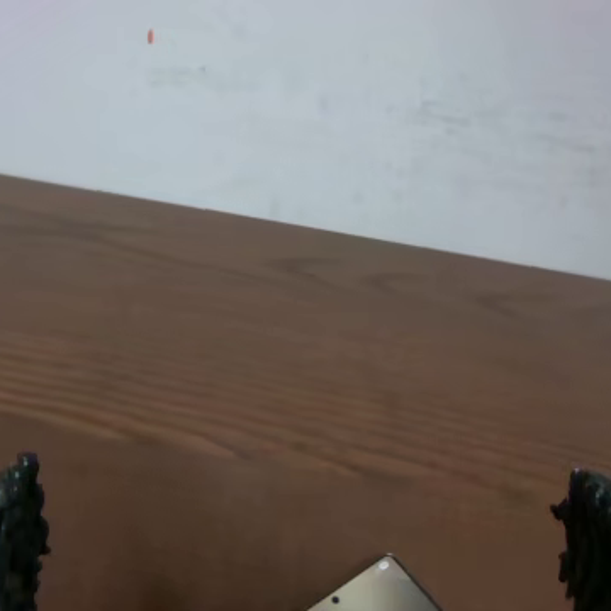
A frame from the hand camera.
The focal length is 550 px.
1. Should the arm shift up or down, in the image from its camera, to be aimed at the phone at pixel (379, 584)?
down
2. If we only count the gripper's forward direction, how far is the phone at pixel (379, 584) from the fingertips? Report lengths in m. Number only.
0.103
3. left shift needed to align gripper with the phone at pixel (379, 584)?
Nope.
